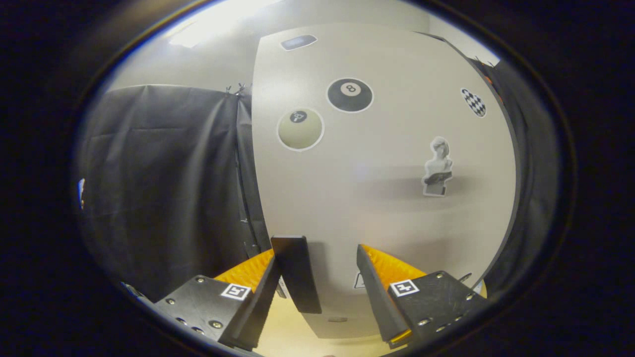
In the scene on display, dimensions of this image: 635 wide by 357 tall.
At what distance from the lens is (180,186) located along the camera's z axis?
470 mm

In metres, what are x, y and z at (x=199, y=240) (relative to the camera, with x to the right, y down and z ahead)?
(-0.507, 0.268, 0.503)

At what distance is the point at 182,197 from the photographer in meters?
0.47

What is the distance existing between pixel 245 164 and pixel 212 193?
233mm

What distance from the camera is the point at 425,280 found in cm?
6.7

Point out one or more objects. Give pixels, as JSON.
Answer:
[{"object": "small bust sticker", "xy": [437, 167]}, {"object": "eight-ball sticker", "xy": [349, 94]}, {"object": "pale ball sticker", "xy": [300, 129]}, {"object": "pale flat door", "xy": [377, 198]}, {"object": "black cloth", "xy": [163, 188]}, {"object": "checkered sticker", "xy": [473, 102]}]

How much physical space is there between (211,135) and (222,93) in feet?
1.00

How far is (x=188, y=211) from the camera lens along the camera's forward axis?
19.22 inches

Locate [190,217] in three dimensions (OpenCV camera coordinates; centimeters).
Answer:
(-52.8, 15.1, 49.3)

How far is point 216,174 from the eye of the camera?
0.65m

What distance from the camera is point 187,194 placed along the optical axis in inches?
19.65

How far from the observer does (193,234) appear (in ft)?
1.58

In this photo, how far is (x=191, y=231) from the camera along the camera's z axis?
0.47 meters
